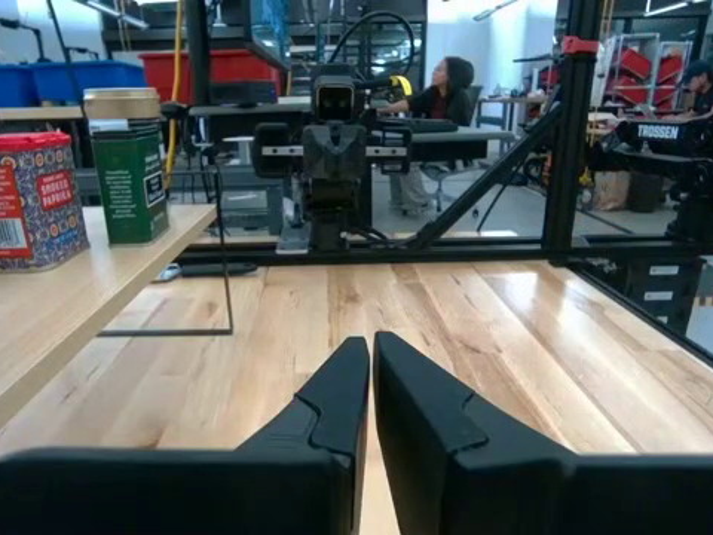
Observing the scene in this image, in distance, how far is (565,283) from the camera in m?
0.694

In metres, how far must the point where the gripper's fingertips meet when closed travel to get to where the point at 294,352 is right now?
0.401

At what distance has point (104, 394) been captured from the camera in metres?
0.422

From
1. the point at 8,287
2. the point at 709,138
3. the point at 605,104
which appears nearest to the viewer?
the point at 8,287

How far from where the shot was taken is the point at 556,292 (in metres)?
0.663

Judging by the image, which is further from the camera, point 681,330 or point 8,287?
point 681,330

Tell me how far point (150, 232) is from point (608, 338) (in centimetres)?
47.6

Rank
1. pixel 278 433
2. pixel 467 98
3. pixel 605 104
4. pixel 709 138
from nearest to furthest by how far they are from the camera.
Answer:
pixel 278 433, pixel 709 138, pixel 467 98, pixel 605 104

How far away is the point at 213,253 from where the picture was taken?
795mm

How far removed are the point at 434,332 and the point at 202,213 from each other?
281 mm

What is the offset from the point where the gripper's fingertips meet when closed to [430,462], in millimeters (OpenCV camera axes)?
(6, 6, -45)

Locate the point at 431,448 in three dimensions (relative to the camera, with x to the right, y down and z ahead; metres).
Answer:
(0.010, 0.024, 0.063)

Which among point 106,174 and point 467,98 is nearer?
point 106,174

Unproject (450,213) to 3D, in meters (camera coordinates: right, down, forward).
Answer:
(0.146, -0.084, 0.762)

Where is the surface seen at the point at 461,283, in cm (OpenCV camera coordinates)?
(14.7, 2.2, 69.2)

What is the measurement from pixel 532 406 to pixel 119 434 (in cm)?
34.2

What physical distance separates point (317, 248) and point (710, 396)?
1.750 feet

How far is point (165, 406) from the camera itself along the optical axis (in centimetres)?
40.7

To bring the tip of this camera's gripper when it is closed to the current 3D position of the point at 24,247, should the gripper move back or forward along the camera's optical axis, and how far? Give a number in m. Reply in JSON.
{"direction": "forward", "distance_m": 0.175}

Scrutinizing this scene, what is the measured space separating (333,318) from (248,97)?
0.775 meters

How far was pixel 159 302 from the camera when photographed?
24.52 inches

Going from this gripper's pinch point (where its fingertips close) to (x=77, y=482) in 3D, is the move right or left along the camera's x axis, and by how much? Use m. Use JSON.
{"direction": "left", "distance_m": 0.025}

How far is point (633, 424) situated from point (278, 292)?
43.2 cm

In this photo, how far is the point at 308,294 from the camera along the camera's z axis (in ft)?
2.140

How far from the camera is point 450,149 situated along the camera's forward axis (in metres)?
1.288

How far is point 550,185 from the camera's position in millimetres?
773
